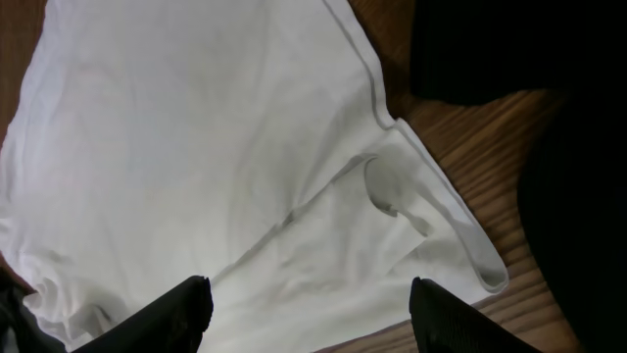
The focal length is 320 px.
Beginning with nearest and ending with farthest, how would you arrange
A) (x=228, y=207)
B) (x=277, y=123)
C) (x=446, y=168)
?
1. (x=446, y=168)
2. (x=277, y=123)
3. (x=228, y=207)

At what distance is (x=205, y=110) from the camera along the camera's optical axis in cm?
21.7

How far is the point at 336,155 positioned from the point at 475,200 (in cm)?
7.8

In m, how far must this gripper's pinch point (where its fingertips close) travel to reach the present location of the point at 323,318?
0.167

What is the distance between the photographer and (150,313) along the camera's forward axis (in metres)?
0.067

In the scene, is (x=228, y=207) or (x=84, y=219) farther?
(x=84, y=219)

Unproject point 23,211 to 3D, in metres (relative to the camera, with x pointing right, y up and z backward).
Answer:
(-0.379, -0.047, -0.414)

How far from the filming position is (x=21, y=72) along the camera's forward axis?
296 millimetres

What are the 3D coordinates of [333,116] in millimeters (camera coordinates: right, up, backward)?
(13, 33, -178)

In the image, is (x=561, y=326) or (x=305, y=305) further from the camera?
(x=305, y=305)

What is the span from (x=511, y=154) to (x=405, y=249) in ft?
0.258

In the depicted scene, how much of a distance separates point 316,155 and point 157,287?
0.843 feet

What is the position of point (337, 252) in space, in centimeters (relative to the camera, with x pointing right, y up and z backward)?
(1.8, -5.2, -21.3)

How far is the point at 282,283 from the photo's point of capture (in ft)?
0.816

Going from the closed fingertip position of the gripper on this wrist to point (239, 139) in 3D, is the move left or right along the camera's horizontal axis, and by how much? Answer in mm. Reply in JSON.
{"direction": "left", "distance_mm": 48}

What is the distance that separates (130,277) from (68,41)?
245 mm

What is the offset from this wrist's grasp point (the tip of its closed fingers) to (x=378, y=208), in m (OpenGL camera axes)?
(0.040, 0.015, -0.093)

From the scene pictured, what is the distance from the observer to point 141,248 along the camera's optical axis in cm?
32.0

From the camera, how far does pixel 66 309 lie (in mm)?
482

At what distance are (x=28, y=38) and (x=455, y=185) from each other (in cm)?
35.7

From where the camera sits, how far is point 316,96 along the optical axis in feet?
0.585

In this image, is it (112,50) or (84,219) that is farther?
(84,219)

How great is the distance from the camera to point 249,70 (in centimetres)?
19.1

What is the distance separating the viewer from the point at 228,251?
0.263 meters

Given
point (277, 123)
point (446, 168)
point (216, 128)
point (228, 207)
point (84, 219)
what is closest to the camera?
point (446, 168)

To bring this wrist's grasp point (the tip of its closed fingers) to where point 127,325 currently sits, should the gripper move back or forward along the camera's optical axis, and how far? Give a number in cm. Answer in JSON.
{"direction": "back", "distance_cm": 3.2}

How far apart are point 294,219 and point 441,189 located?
0.322 ft
